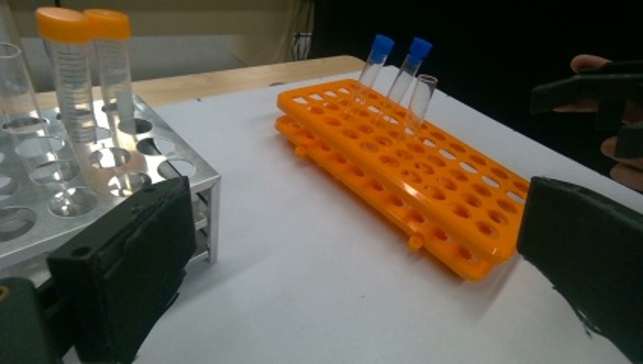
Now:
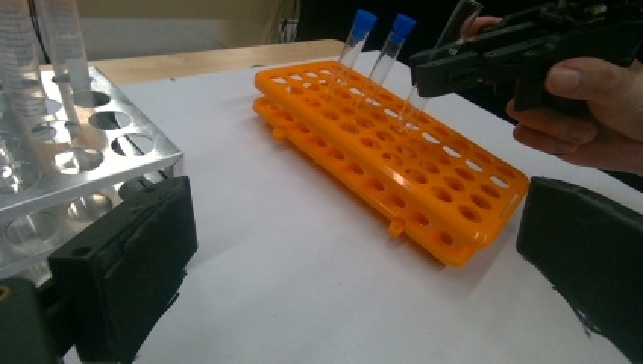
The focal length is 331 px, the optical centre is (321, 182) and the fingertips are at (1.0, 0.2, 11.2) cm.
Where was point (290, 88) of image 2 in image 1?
[311, 108]
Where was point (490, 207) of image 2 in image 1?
[507, 222]
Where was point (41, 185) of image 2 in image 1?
[98, 208]
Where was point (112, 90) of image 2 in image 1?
[153, 117]
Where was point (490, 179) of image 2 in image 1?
[507, 195]
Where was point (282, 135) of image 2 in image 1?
[304, 153]
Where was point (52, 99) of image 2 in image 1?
[101, 127]
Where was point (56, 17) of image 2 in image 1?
[108, 54]
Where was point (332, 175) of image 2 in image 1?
[353, 191]
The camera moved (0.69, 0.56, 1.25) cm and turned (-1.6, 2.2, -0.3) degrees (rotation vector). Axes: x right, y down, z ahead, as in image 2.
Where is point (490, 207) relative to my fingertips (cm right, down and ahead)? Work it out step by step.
Match in image 1: (507, 222)
Lens distortion: small
With the camera's turn undone = (507, 222) rotated by (1.6, -2.2, 0.3) degrees = (490, 213)
Parallax in y = 213 - 207 = 6 px, too small to triangulate
Depth by eye: about 24.1 cm
Right of the camera = (x - centre x) * depth / focal length = (490 - 321) * 24.1 / 331 = 12.3 cm
Down from the camera = (y - centre y) * depth / focal length = (207 - 182) * 24.1 / 331 = 1.8 cm
From the fingertips = (right, down, depth) - fingertips = (12.3, 1.8, 24.1) - (1.0, 0.2, 11.2) = (11.3, 1.6, 12.9) cm
Between the fingers? no
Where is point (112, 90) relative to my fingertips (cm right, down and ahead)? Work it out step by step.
Match in image 1: (153, 117)
Lens distortion: small
With the camera's turn undone = (153, 117) rotated by (1.6, -2.2, 0.3) degrees = (136, 105)
Parallax in x = 136 - 112 = 24 px
Pixels from centre = 136 - 321 = -185 px
Depth = (focal length * move right - pixels from centre * move ahead) / parallax = (331 * 0.69 - (-185) * 1.25) / 24 = (228.39 - (-231.25)) / 24 = 459.64 / 24 = 19.2 cm
Right of the camera: about -12.3 cm
Down from the camera: about -5.4 cm
From the fingertips = (right, down, depth) - fingertips = (-12.3, -5.4, 19.2) - (1.0, 0.2, 11.2) = (-13.3, -5.6, 8.0) cm
Between the fingers? no
